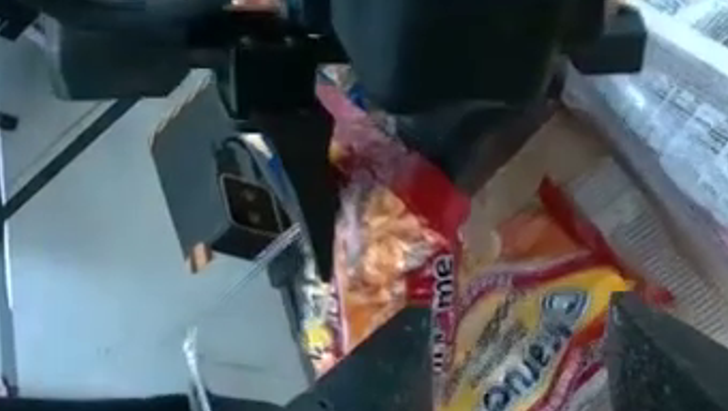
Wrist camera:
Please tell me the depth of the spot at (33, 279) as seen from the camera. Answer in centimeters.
226.6 cm
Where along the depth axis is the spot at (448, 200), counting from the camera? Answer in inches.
8.9 in
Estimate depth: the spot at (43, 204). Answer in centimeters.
235.9 cm
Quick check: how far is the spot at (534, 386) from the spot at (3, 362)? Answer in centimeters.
227.6 cm
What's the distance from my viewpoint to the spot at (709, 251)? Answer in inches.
12.2 in
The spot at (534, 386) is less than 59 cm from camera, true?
Yes
